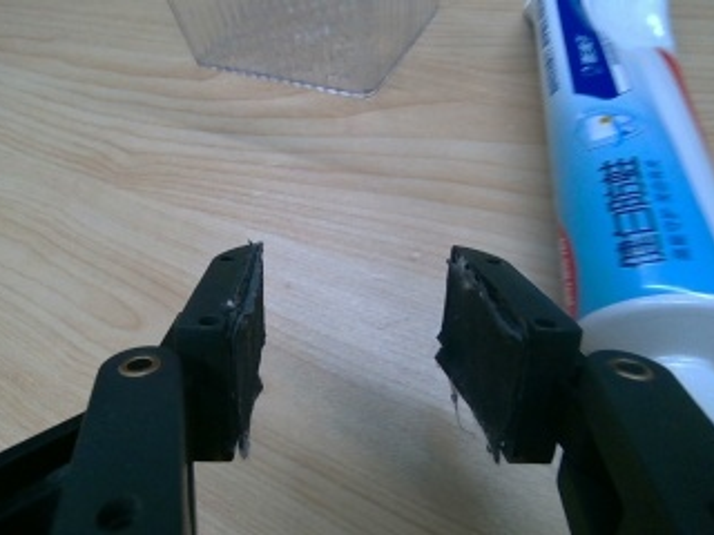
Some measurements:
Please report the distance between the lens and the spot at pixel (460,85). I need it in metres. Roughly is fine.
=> It's roughly 0.20 metres from the lens.
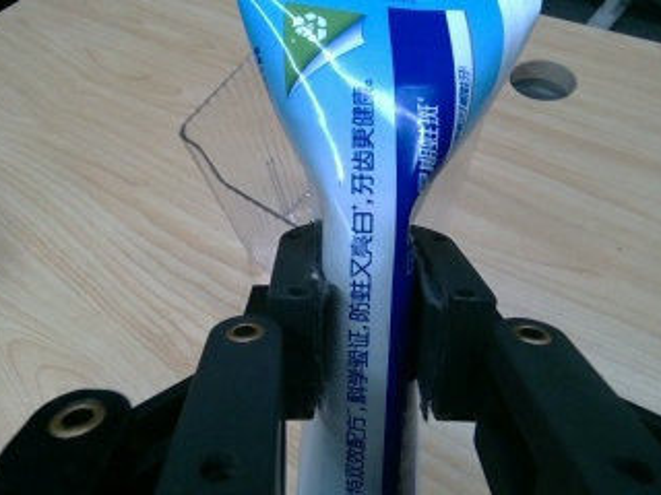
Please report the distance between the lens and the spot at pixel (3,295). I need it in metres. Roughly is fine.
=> It's roughly 0.29 metres from the lens.
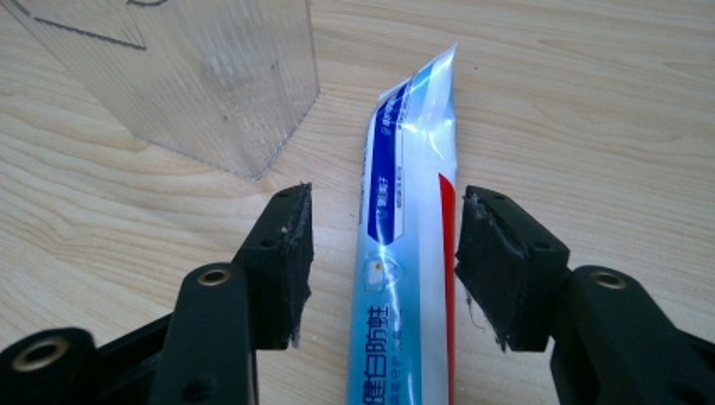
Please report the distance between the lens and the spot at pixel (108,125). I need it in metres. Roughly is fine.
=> It's roughly 0.24 metres from the lens.
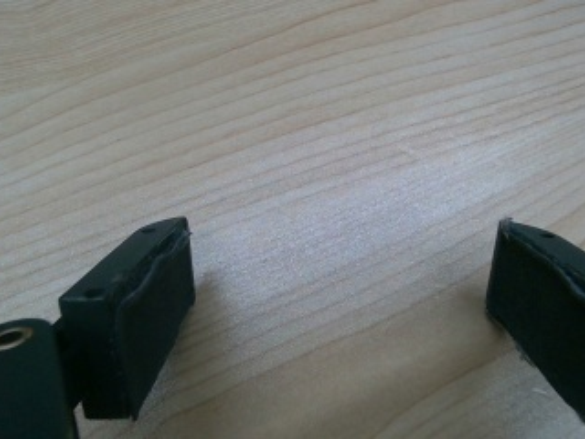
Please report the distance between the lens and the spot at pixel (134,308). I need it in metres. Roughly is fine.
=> It's roughly 0.07 metres from the lens.
